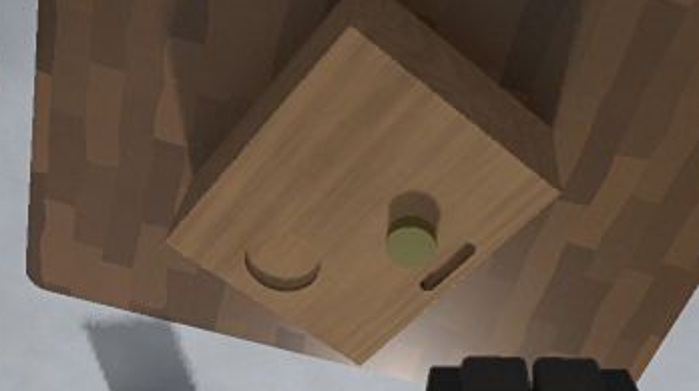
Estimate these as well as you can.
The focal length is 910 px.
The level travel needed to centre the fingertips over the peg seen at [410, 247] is 0.206 m.
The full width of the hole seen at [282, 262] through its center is 0.042 m.
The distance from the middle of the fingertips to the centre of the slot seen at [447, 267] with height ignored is 0.225 m.
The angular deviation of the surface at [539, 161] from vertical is 1°.
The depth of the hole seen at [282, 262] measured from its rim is 0.004 m.
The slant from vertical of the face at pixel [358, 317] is 90°.
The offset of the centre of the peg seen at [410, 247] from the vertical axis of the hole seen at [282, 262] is 0.074 m.
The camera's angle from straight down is 34°.
